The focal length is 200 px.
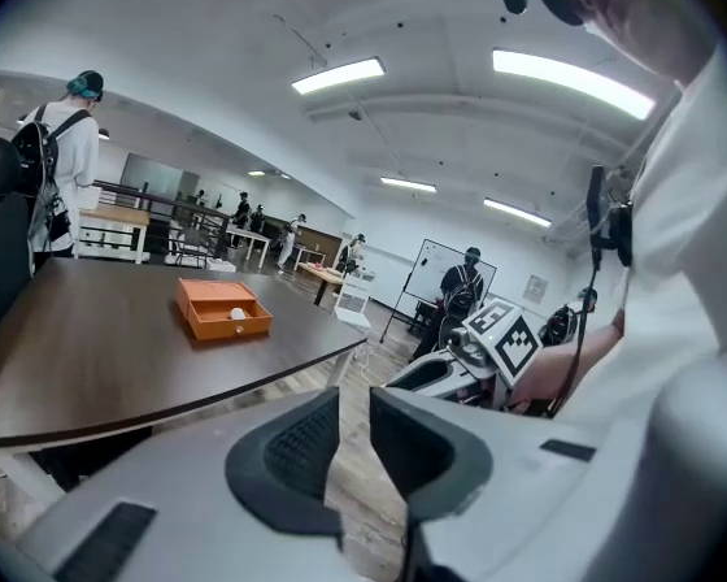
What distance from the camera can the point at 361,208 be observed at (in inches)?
221.43

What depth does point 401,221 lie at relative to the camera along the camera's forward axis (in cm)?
520.7

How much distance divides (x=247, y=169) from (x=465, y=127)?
5.446 meters

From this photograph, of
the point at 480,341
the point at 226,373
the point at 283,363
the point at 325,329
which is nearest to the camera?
the point at 480,341

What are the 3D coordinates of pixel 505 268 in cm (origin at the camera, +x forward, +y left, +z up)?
(418.8, -343.0, 55.0)

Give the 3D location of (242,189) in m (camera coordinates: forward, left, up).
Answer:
(4.619, 3.408, 2.926)

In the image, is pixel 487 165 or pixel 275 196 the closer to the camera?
pixel 487 165

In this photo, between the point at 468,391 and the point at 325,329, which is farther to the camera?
the point at 325,329

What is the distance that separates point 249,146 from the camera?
2720 millimetres

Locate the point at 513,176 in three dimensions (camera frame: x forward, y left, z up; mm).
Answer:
(2877, -2811, 2128)

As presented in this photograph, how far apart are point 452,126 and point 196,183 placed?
19.774 feet

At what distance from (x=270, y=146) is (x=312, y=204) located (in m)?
2.392

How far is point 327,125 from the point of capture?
3.340 metres

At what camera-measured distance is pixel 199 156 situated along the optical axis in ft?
11.546

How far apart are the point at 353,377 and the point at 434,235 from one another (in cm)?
423.0

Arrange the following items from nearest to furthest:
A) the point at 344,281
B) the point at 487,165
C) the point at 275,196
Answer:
the point at 344,281
the point at 487,165
the point at 275,196

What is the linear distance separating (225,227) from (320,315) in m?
3.229

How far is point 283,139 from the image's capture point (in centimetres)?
318.5

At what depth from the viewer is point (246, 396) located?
1.111m

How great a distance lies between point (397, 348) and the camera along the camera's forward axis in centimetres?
309.5

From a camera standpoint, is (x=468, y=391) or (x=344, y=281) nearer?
(x=468, y=391)

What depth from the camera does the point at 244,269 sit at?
3.625 meters

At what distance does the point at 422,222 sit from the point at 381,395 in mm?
5481
